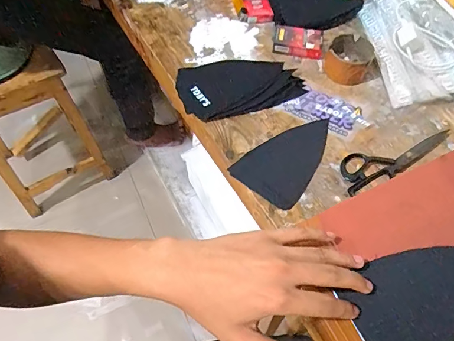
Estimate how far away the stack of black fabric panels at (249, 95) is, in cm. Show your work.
Edges: (180, 100), (300, 78)
Actual span ≈ 21.5 cm
Span in pixels = √((300 − 180)² + (100 − 78)²) = 122 px
Focal length ≈ 380 px
Distance = focal length × actual span / span in pixels = 380 × 21.5 / 122 = 67.0 cm
